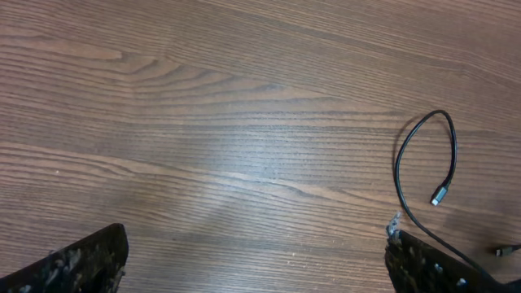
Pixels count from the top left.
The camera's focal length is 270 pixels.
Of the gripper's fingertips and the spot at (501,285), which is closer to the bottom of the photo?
the spot at (501,285)
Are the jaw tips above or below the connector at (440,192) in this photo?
below
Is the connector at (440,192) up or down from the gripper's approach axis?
down
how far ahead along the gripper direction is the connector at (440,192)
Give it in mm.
226mm
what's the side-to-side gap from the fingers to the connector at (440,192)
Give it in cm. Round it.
25cm right
